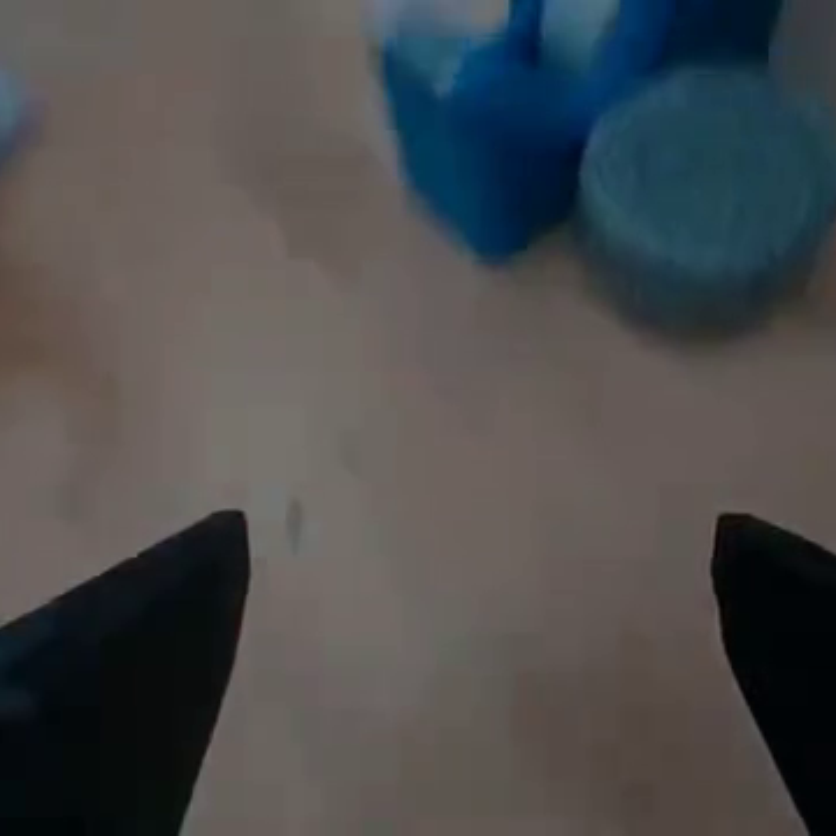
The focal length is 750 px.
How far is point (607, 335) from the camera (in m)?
0.21
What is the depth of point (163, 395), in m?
0.23
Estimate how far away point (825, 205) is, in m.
0.18
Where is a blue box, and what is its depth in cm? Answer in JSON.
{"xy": [495, 121], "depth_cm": 18.8}
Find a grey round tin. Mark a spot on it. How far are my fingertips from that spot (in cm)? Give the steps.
Where the fingertips would meet: pixel (474, 550), depth ≈ 10.9 cm
Grey round tin: pixel (711, 189), depth ≈ 18.5 cm
Forward = object depth - fingertip depth = 18.5 - 10.9 = 7.6 cm
Right of the fingertips ≈ 6.6 cm
Down from the fingertips ≈ -7.6 cm
Distance = sqrt(forward^2 + right^2 + down^2) = sqrt(7.6^2 + 6.6^2 + (-7.6)^2) = 12.6 cm
